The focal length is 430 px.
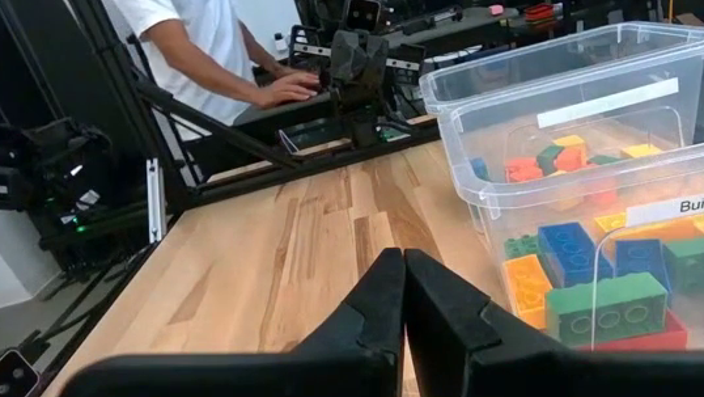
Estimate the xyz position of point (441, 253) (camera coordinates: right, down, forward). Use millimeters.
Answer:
(93, 56, 436)

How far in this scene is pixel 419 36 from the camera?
1072 mm

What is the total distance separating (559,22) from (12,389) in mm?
2696

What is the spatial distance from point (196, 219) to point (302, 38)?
357mm

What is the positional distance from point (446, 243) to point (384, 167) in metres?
0.281

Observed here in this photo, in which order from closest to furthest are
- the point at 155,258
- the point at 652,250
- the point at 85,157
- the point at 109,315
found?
the point at 652,250 → the point at 109,315 → the point at 155,258 → the point at 85,157

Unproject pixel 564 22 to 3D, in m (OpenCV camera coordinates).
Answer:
(1.229, -1.014, 2.382)

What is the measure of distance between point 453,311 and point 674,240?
21.0cm

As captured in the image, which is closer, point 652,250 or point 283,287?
point 652,250

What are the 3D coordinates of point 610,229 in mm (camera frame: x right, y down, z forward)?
(133, 16, 213)

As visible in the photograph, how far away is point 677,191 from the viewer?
0.199 m

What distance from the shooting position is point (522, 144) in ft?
1.145

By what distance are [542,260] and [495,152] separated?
14.1 cm

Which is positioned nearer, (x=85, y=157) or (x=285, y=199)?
(x=285, y=199)

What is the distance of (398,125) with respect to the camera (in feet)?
2.620

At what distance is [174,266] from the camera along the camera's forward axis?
0.589m

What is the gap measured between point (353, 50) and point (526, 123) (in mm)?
262

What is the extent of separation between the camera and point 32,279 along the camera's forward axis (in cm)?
254.8

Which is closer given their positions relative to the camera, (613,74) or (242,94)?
(613,74)

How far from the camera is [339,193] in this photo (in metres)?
0.663

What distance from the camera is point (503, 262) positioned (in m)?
0.230

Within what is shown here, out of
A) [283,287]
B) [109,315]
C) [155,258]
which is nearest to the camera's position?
[283,287]

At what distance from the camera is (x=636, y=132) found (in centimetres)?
34.0
